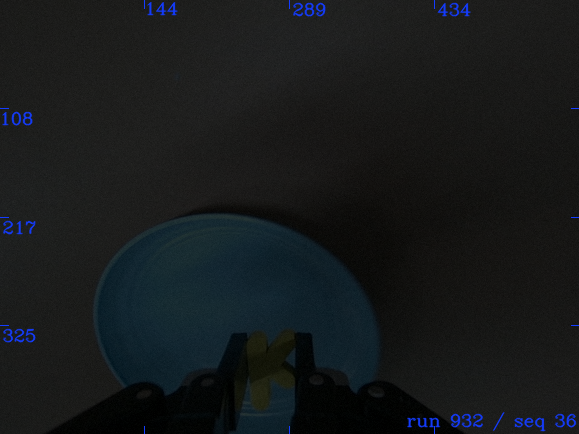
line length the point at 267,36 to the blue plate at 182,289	6.8 inches
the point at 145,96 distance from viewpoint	8.2 inches
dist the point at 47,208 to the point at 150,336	4.6 inches
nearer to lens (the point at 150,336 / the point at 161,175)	the point at 161,175
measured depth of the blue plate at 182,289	9.8 inches
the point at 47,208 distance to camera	9.5 inches
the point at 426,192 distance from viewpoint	8.5 inches
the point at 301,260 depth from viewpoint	8.9 inches
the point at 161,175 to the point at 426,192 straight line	6.6 inches
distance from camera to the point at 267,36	7.6 inches
